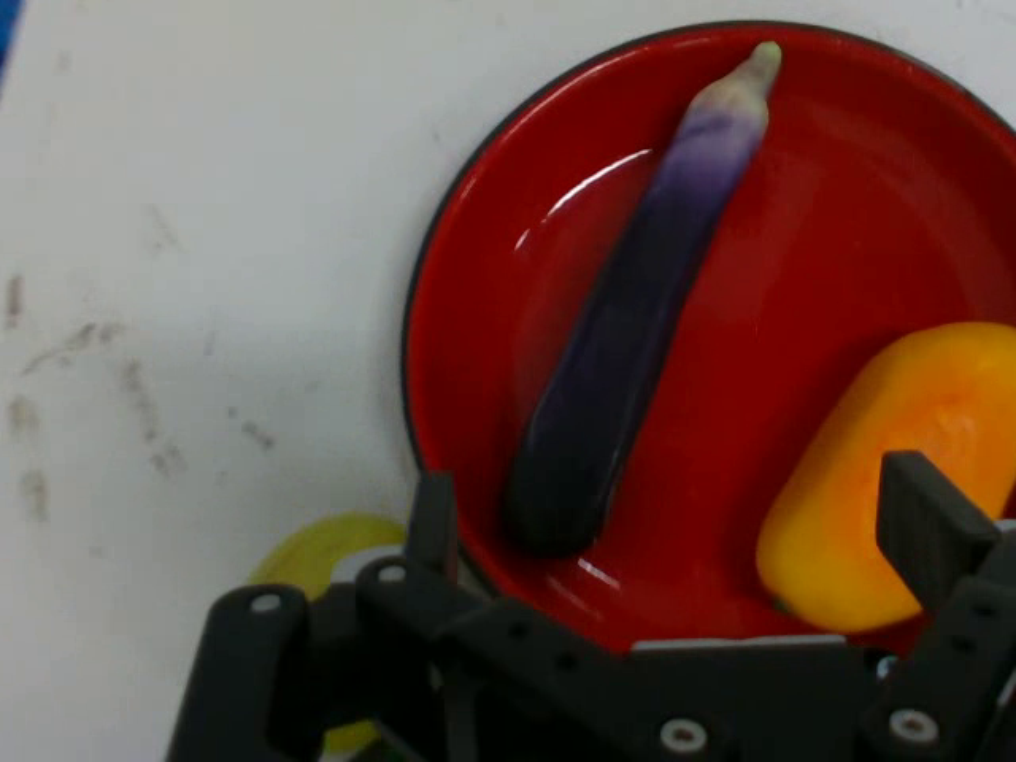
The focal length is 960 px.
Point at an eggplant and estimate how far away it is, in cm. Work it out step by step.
Location: (583, 424)
Opposite edges: (533, 553), (729, 74)
Apparent size = sqrt((729 - 533)^2 + (553 - 74)^2) = 518 px
Real size: about 18.1 cm
Depth = focal length * real size / apparent size = 960 * 18.1 / 518 = 33.5 cm
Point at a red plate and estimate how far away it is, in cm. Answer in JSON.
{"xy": [869, 226], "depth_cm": 34.9}
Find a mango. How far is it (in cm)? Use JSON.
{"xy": [937, 396], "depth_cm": 29.7}
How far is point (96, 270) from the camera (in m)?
0.38
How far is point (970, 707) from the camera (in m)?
0.10
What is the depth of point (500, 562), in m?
0.32
